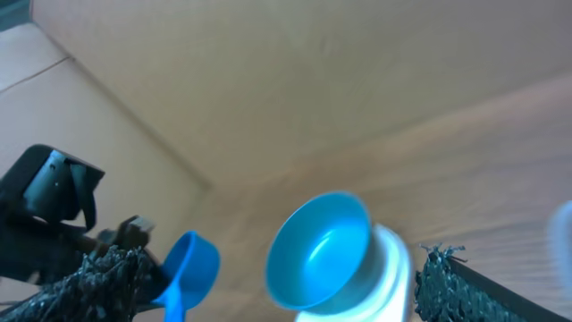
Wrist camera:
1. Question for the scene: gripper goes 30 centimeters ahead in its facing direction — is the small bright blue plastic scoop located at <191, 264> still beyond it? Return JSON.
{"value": false}
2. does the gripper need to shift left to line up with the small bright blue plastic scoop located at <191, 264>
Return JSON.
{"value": true}
